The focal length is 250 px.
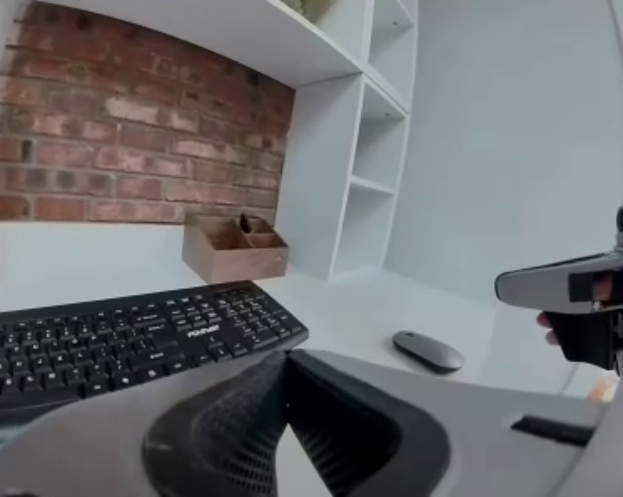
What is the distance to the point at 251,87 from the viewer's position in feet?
2.064

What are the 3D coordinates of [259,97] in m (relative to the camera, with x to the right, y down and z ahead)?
(-0.147, -0.448, 0.659)

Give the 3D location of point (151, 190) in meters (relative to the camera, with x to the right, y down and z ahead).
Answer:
(-0.384, -0.135, 0.524)

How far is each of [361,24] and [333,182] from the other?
0.402 metres

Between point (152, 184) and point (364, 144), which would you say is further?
point (364, 144)

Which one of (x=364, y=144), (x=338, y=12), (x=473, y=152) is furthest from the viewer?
(x=364, y=144)

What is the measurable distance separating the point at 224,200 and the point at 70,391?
608 mm

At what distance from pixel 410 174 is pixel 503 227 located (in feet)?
1.036

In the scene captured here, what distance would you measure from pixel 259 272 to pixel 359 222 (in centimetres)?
44.6

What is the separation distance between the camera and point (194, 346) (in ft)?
0.765

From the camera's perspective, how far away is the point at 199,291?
1.055 ft

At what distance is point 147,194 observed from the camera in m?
0.520

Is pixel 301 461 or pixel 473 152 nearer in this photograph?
pixel 301 461

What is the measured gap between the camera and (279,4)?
308 mm

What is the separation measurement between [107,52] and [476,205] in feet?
3.272

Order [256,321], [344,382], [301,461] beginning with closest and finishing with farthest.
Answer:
[344,382] < [301,461] < [256,321]

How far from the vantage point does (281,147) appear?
77.5 cm

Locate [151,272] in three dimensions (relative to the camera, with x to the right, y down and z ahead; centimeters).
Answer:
(-32.6, 5.5, 45.6)

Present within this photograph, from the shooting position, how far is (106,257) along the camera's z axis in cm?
42.1

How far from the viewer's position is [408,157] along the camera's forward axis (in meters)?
0.758

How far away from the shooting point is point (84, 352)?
0.169 metres

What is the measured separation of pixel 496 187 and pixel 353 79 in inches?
19.00

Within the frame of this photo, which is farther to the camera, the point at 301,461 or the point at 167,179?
the point at 167,179
